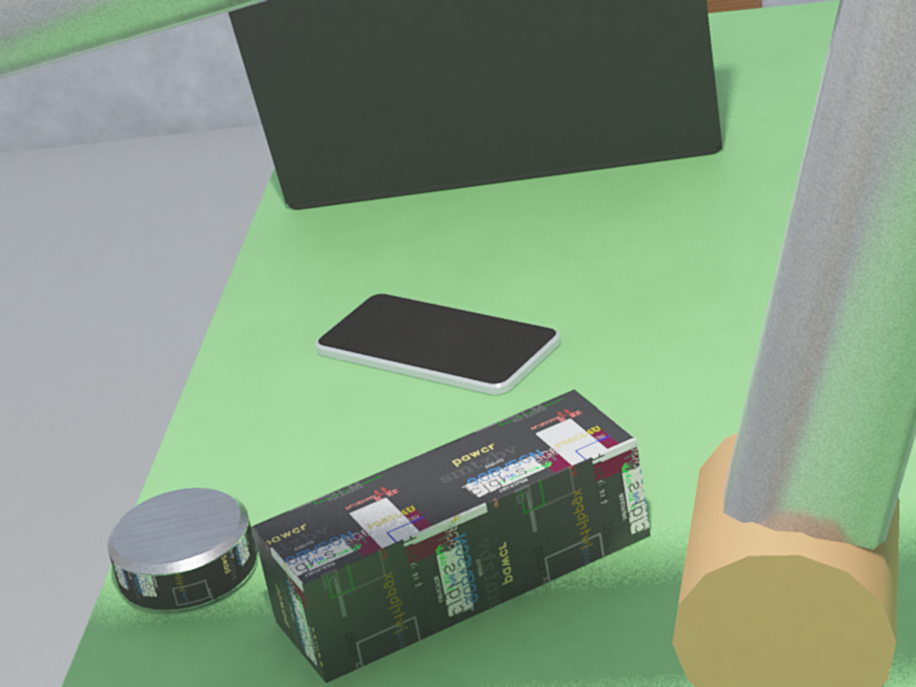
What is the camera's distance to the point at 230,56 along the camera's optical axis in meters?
3.900

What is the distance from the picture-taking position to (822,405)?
34.66 inches

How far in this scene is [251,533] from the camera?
1362mm

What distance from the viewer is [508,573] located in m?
1.293

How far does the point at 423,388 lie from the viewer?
151.5 centimetres

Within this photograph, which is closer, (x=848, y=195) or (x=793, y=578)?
(x=848, y=195)

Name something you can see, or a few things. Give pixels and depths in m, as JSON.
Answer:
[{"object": "laptop", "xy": [473, 91], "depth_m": 1.687}, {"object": "phone", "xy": [439, 343], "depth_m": 1.546}]

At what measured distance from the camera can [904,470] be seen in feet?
3.017

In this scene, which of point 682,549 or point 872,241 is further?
point 682,549

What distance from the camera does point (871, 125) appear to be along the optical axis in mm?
818

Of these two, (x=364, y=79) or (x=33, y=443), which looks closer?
(x=364, y=79)

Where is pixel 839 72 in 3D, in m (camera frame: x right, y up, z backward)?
(0.137, 0.097, -0.825)

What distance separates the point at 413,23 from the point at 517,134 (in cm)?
13.1

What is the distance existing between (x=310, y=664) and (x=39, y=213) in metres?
2.623

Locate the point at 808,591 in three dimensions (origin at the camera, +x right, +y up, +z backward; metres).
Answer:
(0.138, -0.098, -0.909)

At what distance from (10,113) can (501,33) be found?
97.90 inches

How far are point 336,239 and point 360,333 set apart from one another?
16.2cm

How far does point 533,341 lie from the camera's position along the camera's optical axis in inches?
60.16
